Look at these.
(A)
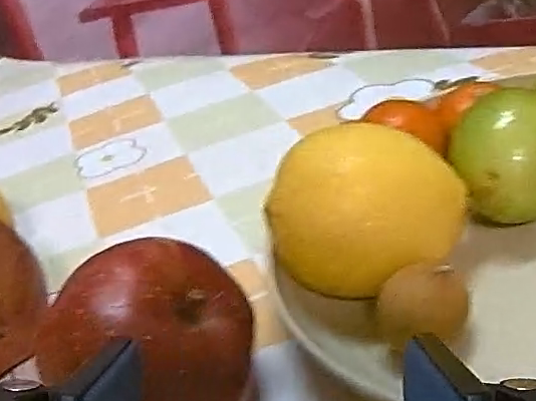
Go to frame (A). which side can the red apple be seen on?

left

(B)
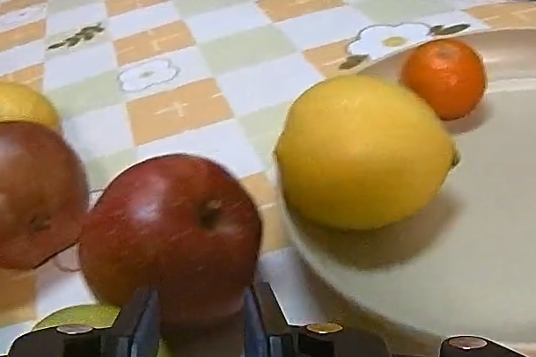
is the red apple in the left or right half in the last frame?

left

